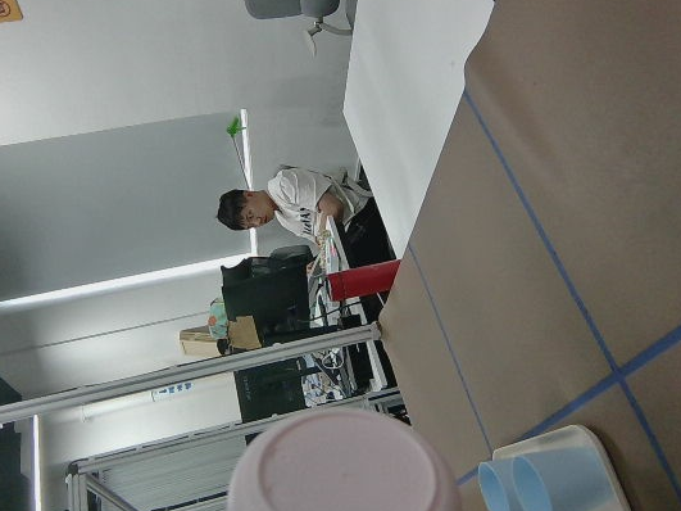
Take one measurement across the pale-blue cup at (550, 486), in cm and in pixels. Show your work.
True span ≈ 9.4 cm
Endpoints: (518, 496), (604, 470)
Apparent span = √((604 − 518)² + (496 − 470)²) = 90 px
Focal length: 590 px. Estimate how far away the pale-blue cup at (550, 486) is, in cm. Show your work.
Distance = focal length × true span / apparent span = 590 × 9.4 / 90 = 61.6 cm
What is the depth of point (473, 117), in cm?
78.0
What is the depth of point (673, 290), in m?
0.494
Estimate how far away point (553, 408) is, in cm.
72.0
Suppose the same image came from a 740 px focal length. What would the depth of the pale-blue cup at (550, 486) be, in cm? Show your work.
Distance = focal length × true span / apparent span = 740 × 9.4 / 90 = 77.3 cm
